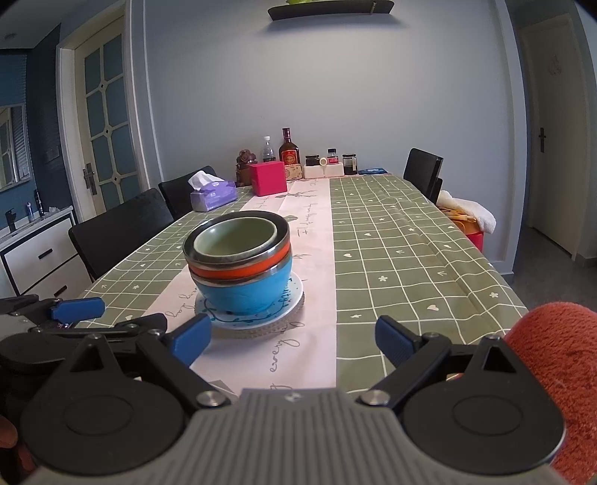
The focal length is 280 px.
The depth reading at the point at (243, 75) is 122 centimetres.
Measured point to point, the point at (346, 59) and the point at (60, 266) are 224 centimetres apart.
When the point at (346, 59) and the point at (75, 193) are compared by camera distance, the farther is the point at (75, 193).
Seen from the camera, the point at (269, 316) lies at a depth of 32 centimetres.
